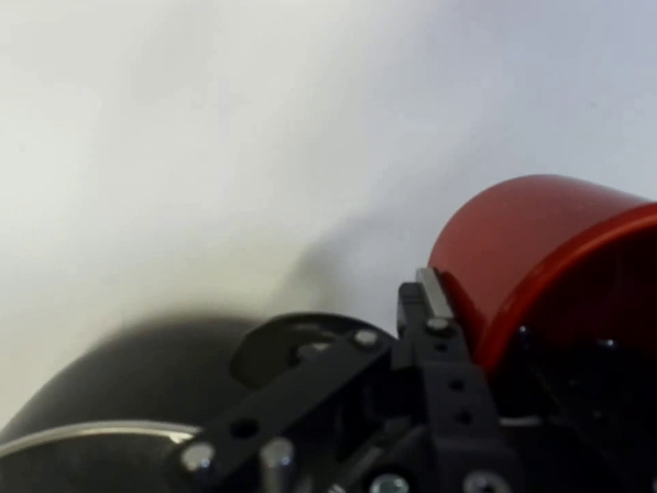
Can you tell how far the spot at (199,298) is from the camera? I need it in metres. roughly 0.316 metres
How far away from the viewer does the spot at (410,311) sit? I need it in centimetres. roughly 13.8 centimetres
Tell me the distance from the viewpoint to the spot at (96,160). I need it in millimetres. roughly 287 millimetres
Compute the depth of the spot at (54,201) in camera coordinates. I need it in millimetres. roughly 298 millimetres
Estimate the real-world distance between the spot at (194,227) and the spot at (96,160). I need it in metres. roughly 0.064 metres
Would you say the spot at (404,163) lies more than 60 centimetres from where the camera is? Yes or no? no
